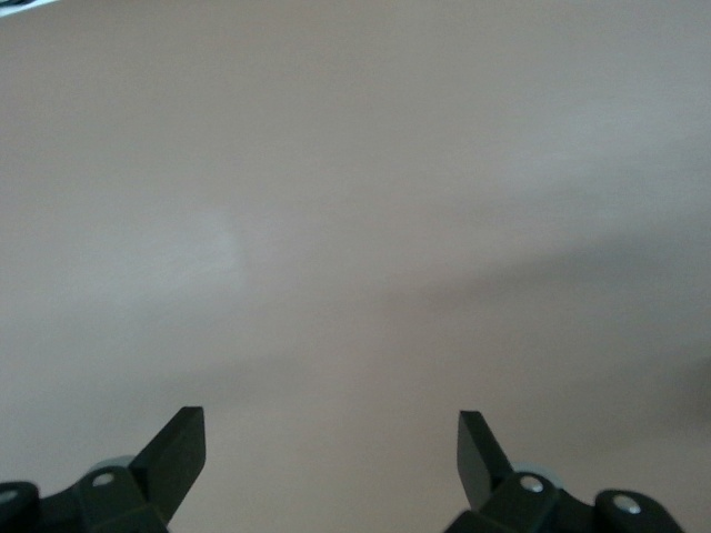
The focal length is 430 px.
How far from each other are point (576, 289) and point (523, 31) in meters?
0.243

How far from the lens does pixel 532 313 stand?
1.361 ft

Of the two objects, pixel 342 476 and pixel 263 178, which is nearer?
pixel 263 178

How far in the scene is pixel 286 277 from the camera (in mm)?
426

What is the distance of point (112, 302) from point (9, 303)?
0.366 feet

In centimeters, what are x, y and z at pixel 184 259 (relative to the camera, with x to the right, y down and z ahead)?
(-17.4, -1.2, 42.9)

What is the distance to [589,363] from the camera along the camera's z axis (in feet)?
1.370

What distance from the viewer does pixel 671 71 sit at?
1.259 feet

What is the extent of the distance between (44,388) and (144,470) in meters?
0.444

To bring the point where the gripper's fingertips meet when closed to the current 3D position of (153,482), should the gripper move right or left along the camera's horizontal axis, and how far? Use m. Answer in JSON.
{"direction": "left", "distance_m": 0.045}

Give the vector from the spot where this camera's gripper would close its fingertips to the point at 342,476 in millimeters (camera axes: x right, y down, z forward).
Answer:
(-7, 153, 284)

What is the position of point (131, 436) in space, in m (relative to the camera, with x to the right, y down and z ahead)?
(-0.243, 0.177, 0.456)

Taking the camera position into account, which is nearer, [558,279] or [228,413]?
[558,279]

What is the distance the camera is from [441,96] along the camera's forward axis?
0.396 metres

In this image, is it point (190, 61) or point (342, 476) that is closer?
point (190, 61)

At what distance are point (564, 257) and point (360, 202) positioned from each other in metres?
0.201

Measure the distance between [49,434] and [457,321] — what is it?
0.450 m

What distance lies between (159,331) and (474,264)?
0.324 m

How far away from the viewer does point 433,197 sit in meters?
0.408

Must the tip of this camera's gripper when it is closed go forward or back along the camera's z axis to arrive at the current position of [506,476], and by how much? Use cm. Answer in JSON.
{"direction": "back", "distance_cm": 5.3}

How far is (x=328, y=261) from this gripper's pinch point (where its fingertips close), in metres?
0.268

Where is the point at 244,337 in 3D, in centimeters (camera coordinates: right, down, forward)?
(-11.5, 6.7, 43.5)

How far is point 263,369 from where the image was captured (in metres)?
0.438

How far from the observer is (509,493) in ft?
0.333

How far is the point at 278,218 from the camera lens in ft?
1.373
